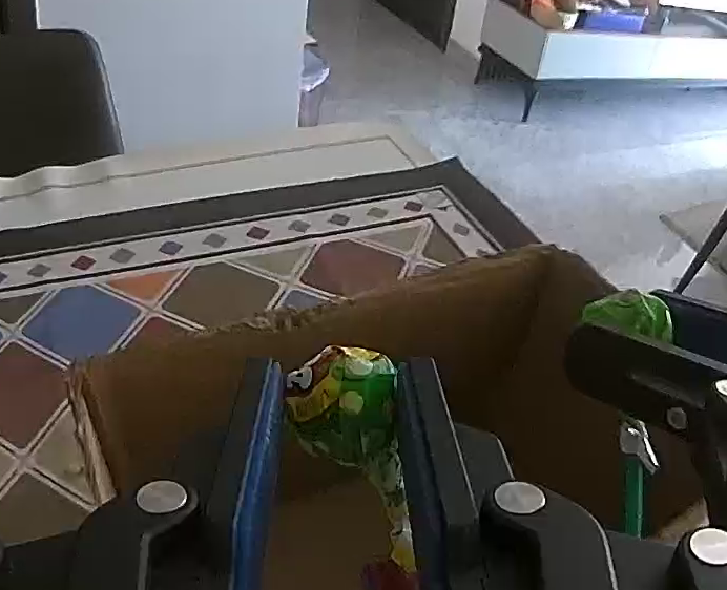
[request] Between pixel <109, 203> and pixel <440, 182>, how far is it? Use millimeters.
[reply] Measured point to point, pixel <440, 182> and pixel <109, 203> are 312 mm apart.
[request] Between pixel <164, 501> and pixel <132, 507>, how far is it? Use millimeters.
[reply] Measured point to point, pixel <132, 507> and pixel <164, 501> are 4 mm apart.
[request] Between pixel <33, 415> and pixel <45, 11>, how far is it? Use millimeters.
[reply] Measured point to point, pixel <45, 11> and pixel <33, 415> are 1051 mm apart.
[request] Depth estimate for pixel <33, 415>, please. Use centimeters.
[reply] The camera is separated from pixel <33, 415> by 36.4 cm.
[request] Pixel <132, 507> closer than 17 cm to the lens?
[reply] yep
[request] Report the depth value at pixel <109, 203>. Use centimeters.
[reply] The distance between the lens and pixel <109, 203> is 53.3 cm.
